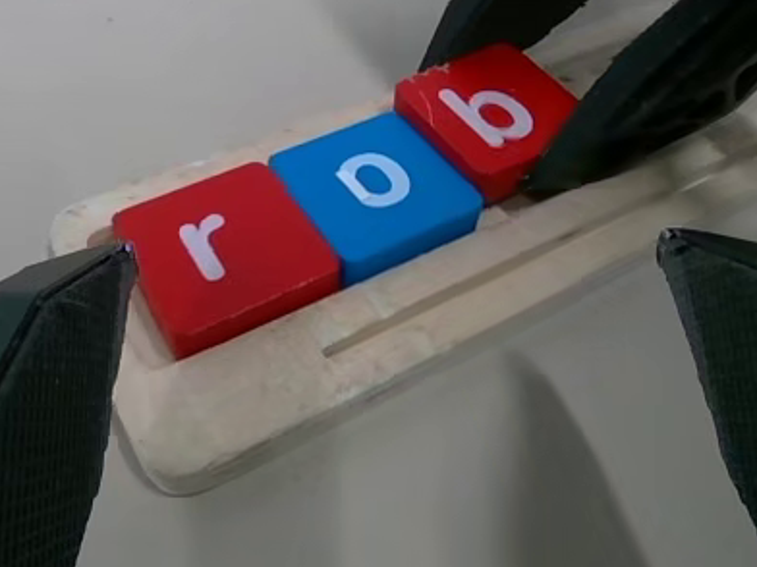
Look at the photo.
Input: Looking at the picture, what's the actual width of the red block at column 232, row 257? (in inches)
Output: Somewhere near 1.2 in.
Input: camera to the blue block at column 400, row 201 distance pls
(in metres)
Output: Roughly 0.142 m.
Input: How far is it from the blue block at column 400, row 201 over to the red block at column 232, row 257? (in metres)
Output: Estimated: 0.033 m.
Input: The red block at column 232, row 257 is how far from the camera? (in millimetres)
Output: Roughly 133 mm from the viewpoint.
